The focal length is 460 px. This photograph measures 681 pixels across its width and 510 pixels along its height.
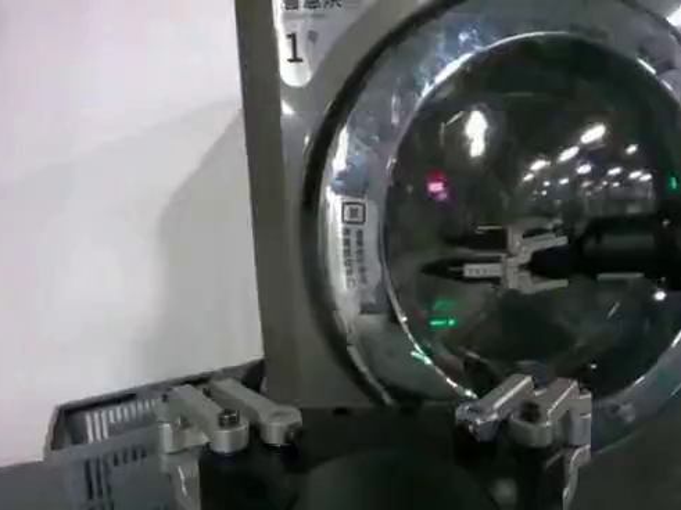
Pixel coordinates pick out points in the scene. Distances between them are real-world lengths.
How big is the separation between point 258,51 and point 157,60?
79.2 cm

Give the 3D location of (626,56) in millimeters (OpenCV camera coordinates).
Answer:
(337, -235, 533)

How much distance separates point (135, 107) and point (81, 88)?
130mm

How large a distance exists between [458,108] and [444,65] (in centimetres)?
8.0

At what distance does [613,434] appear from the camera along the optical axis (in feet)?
1.752

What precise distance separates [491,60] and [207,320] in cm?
93.6

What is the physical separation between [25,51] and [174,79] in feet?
1.108

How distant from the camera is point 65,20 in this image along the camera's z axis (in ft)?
3.679

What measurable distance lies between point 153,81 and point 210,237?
41.9 cm

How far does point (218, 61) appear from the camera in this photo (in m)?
1.202

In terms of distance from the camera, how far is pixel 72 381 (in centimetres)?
114.5

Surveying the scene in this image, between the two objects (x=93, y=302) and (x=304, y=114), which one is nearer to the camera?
(x=304, y=114)

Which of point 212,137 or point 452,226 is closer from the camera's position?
point 452,226

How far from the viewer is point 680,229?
0.315 meters

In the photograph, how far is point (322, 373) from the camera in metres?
0.541

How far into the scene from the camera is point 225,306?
1.207 metres

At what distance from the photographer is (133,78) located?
115.8 cm

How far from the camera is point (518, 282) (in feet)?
1.127

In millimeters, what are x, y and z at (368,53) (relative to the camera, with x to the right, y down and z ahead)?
(31, -227, 516)

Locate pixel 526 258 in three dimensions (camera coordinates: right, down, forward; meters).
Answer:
(0.141, 0.003, 0.343)
